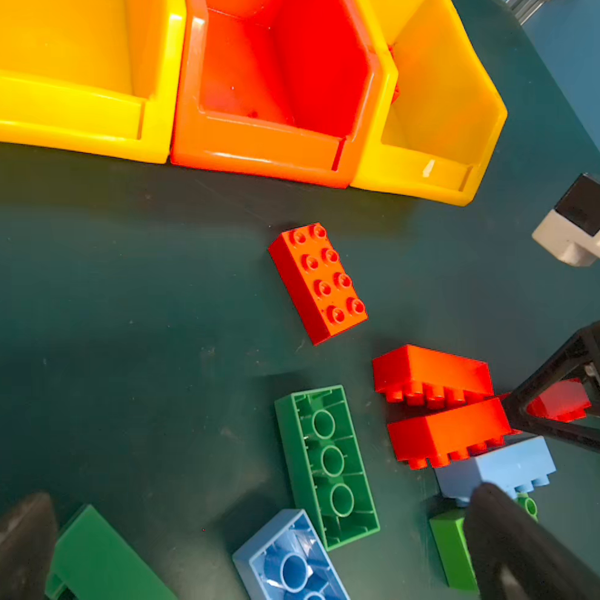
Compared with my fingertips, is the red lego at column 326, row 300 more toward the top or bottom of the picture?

The red lego at column 326, row 300 is closer to the top edge than the fingertips.

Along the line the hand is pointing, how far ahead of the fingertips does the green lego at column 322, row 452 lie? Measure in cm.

Approx. 7.4 centimetres.

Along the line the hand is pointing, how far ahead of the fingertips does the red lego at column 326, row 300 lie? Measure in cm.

Approx. 13.8 centimetres.

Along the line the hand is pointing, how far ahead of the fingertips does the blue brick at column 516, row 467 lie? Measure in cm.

Approx. 9.4 centimetres.

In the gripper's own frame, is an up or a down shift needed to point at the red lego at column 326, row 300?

To aim directly at the red lego at column 326, row 300, the end effector must shift, in its own frame, down.

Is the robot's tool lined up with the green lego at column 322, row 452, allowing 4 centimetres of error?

Nope.

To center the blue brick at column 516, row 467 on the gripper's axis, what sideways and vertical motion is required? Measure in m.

Aligning the claw with the blue brick at column 516, row 467 in the tool frame takes 0.149 metres right and 0.106 metres down.

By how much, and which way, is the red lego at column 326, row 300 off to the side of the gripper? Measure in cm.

Roughly 4.4 centimetres right for the red lego at column 326, row 300.

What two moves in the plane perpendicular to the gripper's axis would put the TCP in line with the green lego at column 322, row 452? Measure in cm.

To line the gripper up with the green lego at column 322, row 452 in its own frame, it should move 3.4 centimetres right and 7.0 centimetres down.

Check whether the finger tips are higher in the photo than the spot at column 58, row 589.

Yep.

